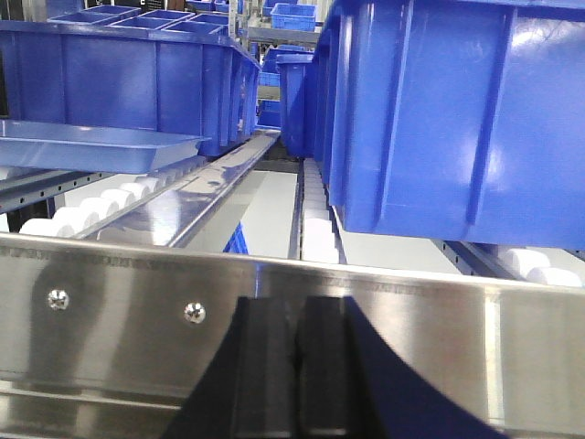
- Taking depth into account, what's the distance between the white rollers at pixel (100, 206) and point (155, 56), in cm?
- 37.2cm.
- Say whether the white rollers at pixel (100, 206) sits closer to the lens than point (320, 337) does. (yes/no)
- No.
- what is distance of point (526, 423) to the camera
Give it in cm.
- 20.2cm.
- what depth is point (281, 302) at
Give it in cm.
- 10.5cm.
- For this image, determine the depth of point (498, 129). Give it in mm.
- 298mm.
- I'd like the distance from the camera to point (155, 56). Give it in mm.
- 639mm.
